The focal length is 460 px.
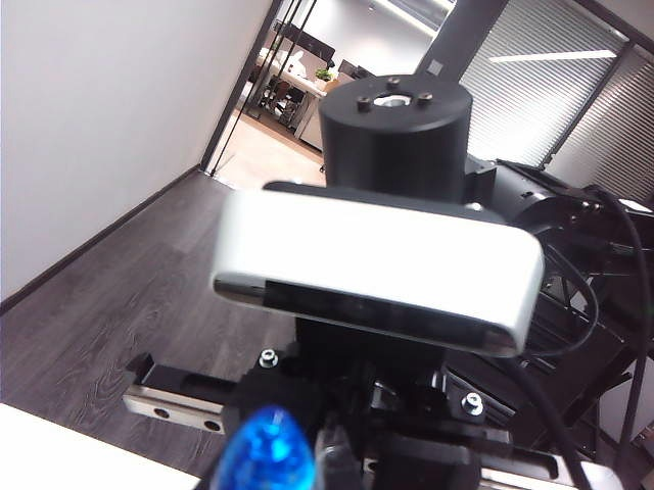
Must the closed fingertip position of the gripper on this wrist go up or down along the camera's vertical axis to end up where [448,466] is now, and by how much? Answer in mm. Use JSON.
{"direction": "down", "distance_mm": 24}

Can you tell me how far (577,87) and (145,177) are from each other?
2.77 meters

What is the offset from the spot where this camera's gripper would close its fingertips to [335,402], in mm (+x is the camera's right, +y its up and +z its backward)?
(9, -12, -53)

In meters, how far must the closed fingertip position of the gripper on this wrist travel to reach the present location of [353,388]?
0.06

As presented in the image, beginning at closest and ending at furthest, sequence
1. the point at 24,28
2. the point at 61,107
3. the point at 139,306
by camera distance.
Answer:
the point at 24,28
the point at 61,107
the point at 139,306

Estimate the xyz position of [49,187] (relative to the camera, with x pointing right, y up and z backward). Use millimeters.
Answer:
(-939, 194, -1531)

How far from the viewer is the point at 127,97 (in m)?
1.73

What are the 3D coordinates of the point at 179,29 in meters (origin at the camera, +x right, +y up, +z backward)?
(-0.619, 0.861, -1.847)

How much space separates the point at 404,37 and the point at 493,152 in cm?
161.9

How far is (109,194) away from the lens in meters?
2.10

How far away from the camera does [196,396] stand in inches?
6.97

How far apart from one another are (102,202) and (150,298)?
18.89 inches

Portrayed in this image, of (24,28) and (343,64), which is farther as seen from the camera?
(343,64)

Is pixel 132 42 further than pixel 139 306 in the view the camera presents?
No

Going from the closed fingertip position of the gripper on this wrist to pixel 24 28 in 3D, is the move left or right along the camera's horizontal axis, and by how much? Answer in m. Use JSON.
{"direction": "left", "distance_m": 0.669}

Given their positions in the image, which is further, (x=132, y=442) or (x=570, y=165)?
(x=570, y=165)

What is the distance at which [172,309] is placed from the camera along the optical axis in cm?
216.7

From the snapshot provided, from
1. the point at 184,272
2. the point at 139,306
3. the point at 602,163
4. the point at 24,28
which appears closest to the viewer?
the point at 24,28

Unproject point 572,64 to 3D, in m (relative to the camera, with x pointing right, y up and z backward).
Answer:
(1.550, 1.189, -3.050)

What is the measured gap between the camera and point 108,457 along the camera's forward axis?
21.05 inches

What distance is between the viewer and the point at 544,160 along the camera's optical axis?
3.25m

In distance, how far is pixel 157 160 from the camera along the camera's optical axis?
2.52 metres

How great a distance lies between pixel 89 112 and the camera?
4.978ft

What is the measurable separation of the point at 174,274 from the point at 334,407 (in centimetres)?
242.9

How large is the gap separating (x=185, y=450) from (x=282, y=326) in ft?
3.35

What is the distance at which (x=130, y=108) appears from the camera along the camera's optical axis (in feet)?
5.94

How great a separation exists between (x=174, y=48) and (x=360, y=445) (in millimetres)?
2075
